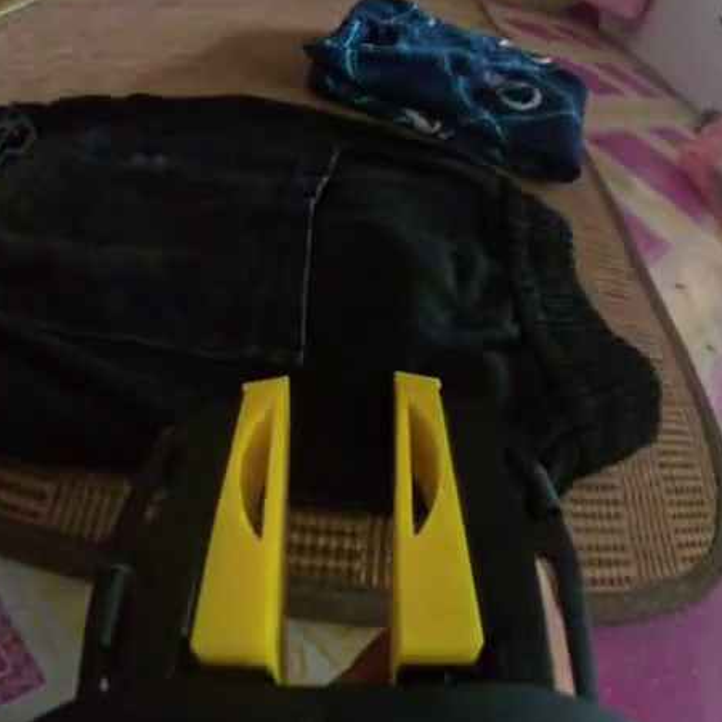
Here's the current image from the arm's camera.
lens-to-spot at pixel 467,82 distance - 39.5 cm.
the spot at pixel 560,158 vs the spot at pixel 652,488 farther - The spot at pixel 560,158.
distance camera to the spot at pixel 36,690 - 12.7 cm.
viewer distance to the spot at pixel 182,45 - 47.1 cm.
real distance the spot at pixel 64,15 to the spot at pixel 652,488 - 99.2 cm.
